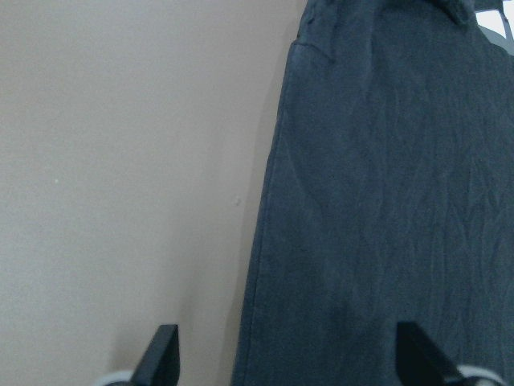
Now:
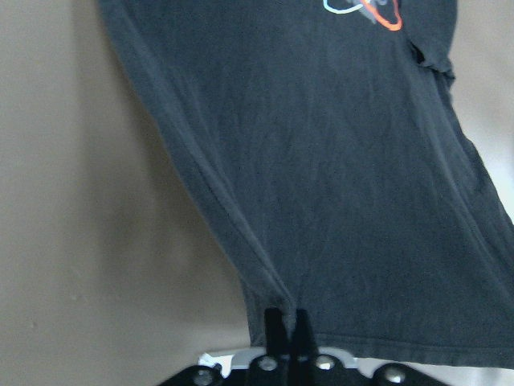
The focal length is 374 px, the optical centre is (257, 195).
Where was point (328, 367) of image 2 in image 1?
moved
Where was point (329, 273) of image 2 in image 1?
out of view
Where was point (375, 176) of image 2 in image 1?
out of view
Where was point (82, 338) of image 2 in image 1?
out of view
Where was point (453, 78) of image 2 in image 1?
out of view
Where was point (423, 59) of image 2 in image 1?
out of view
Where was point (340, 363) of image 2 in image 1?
on the gripper
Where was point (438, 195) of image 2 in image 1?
out of view
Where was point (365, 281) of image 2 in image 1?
out of view
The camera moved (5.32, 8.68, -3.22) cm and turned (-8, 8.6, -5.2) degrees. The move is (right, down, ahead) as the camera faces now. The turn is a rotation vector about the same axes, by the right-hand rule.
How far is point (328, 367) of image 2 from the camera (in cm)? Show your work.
Match in image 1: it moved, so can't triangulate
Depth ≈ 11.8 cm
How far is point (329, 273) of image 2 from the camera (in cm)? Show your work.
Match in image 1: out of view, so can't triangulate
Depth ≈ 29.0 cm
